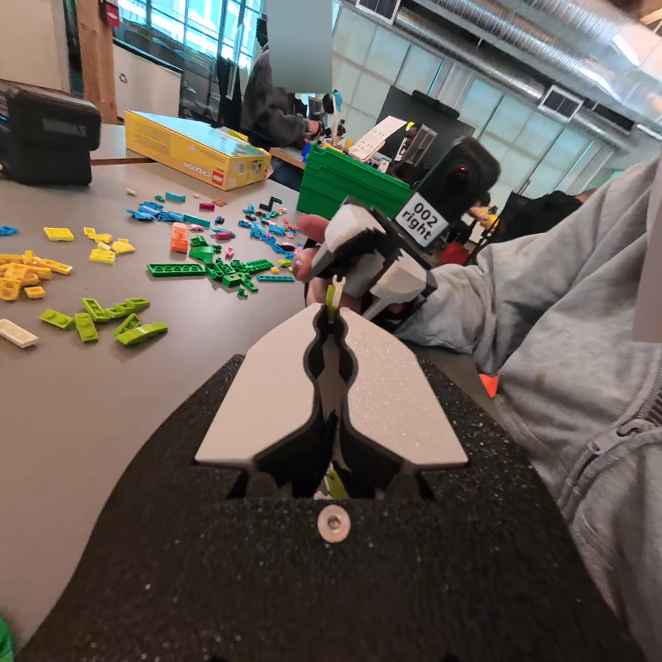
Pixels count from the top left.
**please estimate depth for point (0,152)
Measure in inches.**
about 10.7 inches

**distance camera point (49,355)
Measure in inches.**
about 6.4 inches

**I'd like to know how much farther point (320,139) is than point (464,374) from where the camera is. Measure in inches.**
about 74.9 inches

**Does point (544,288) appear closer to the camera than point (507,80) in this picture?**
yep

